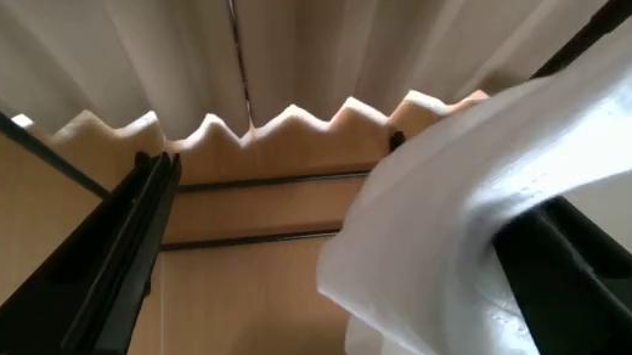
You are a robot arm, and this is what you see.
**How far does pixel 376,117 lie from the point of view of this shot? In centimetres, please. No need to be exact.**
119 centimeters

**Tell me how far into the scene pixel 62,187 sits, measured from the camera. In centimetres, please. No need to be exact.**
105 centimeters

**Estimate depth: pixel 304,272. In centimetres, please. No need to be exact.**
102 centimeters

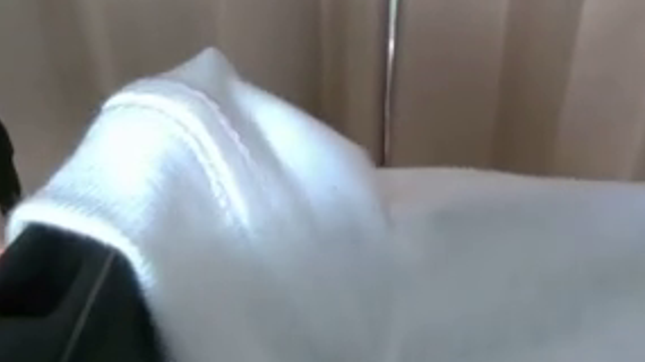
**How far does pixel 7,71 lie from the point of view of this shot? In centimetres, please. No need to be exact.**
95 centimeters

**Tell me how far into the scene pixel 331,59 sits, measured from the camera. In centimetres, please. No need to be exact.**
79 centimeters

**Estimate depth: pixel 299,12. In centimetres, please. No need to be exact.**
76 centimeters

